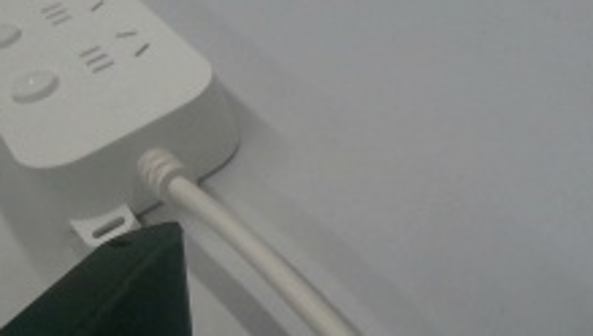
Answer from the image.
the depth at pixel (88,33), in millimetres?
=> 231mm, roughly.
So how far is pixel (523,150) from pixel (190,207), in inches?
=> About 4.5in, straight-line.
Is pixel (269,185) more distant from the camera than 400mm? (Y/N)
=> N
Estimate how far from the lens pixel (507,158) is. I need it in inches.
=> I'd estimate 7.8in.
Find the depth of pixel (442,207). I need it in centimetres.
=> That's 18.7cm.
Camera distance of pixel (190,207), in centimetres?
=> 17.9cm.
